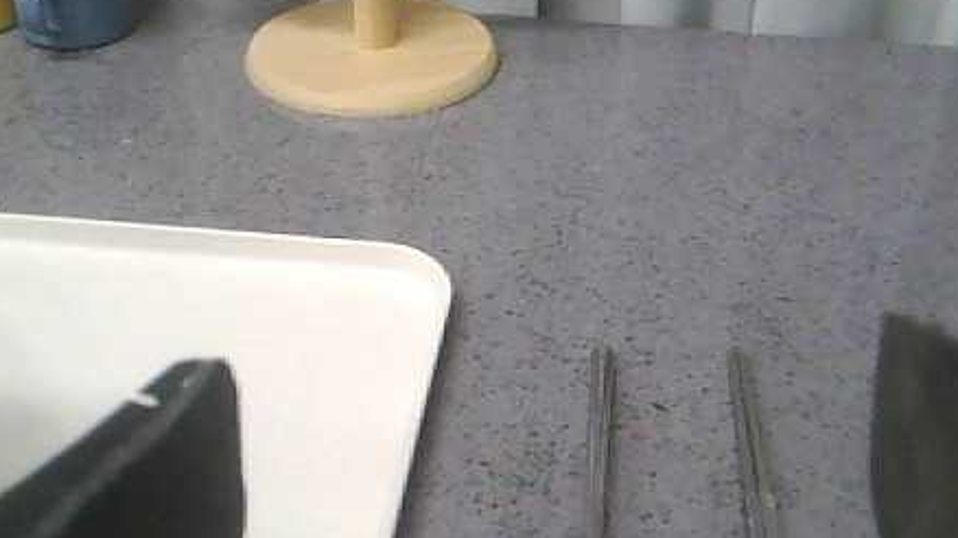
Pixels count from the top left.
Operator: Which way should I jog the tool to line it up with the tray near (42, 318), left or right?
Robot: That's left.
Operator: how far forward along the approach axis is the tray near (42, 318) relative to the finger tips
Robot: 28.3 centimetres or so.
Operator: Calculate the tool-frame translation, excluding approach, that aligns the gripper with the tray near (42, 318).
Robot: Move the gripper 20.7 centimetres left and 15.1 centimetres down.
